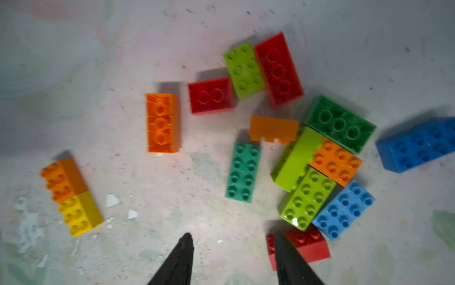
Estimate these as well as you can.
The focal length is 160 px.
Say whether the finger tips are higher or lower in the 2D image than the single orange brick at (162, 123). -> lower
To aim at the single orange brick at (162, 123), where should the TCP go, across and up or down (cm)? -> 8.5 left and 2.3 up
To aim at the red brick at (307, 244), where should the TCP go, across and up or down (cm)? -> 8.5 right and 8.0 down
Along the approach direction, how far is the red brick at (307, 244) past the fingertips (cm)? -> 5.2
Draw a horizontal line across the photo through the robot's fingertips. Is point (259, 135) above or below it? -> above
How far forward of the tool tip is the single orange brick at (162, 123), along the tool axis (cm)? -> 12.8
